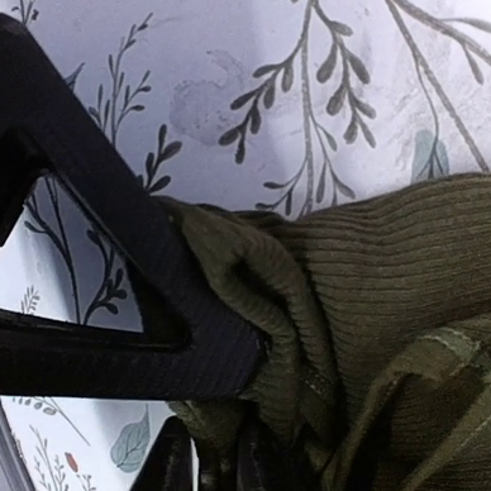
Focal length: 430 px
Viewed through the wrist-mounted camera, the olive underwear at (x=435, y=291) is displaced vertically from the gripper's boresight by 45 mm up.
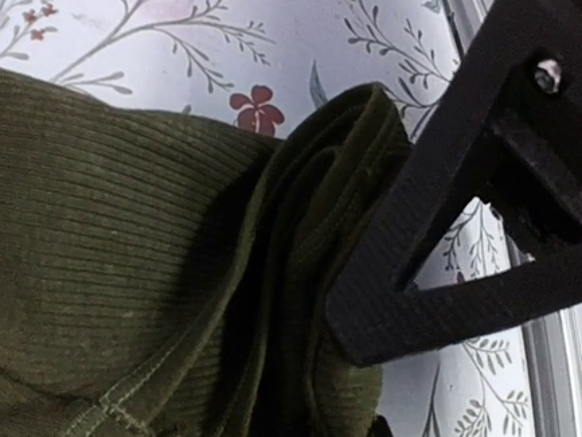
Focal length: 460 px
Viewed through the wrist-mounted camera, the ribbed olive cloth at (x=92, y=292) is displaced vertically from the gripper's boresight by 42 mm up.
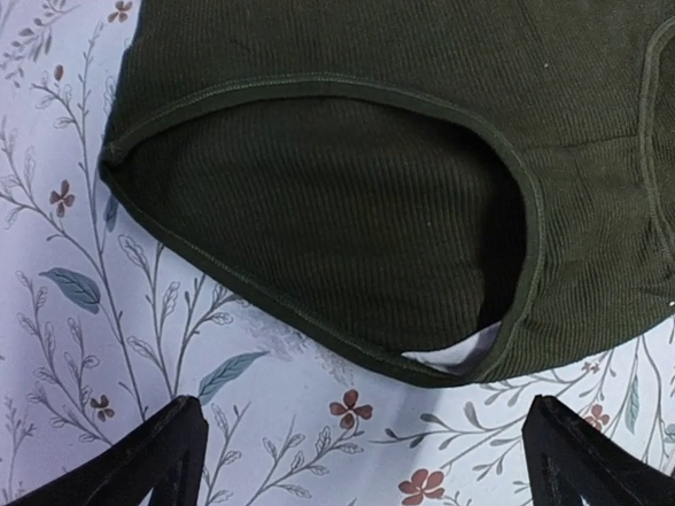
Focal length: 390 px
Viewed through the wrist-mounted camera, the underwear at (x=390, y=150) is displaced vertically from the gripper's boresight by 55 mm up.
